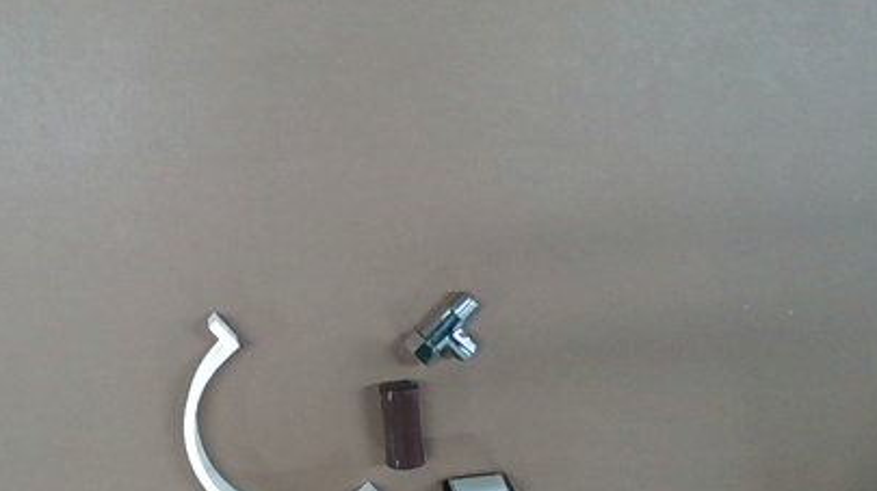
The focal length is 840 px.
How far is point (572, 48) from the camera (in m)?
0.594
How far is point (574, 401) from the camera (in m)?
0.639
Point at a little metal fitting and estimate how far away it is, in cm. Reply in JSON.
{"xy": [444, 332], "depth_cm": 60.6}
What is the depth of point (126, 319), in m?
0.611
